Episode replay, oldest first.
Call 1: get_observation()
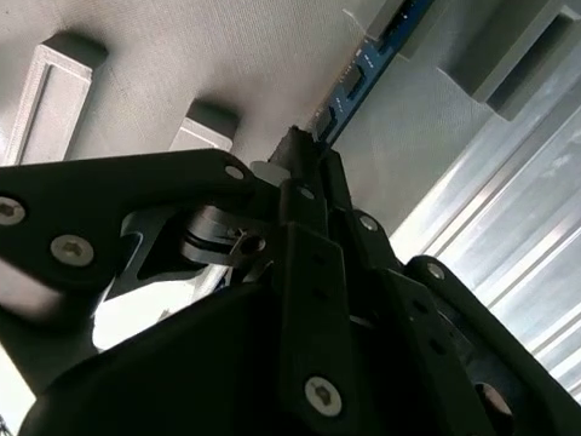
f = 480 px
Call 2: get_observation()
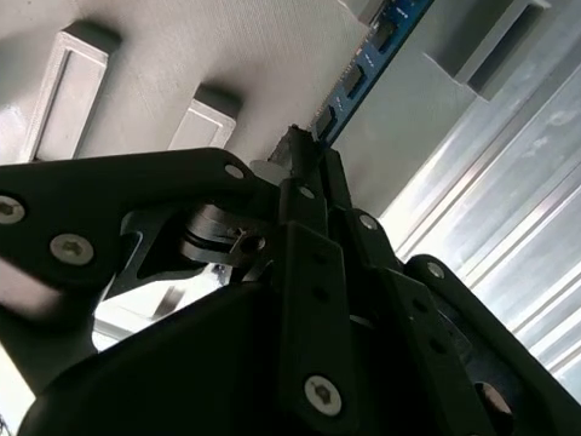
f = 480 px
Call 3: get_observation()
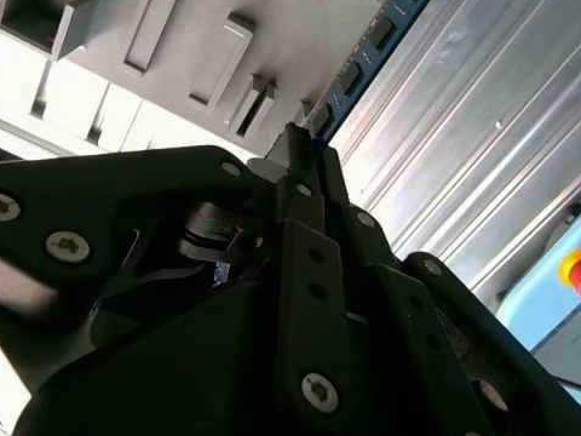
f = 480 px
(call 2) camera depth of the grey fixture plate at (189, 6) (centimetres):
15.5
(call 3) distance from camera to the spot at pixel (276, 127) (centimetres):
31.7
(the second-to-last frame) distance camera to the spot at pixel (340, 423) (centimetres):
6.5
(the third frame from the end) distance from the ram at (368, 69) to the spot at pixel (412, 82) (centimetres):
2.9
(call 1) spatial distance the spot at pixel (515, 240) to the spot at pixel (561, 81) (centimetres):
6.6
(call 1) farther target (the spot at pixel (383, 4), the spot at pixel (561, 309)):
spot at pixel (561, 309)
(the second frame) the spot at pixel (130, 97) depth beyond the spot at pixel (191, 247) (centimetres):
6.0
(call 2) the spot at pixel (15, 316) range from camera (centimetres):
7.2
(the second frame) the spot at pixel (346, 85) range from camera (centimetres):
15.4
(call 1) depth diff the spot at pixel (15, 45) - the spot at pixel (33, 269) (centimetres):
7.6
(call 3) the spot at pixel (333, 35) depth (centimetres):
28.5
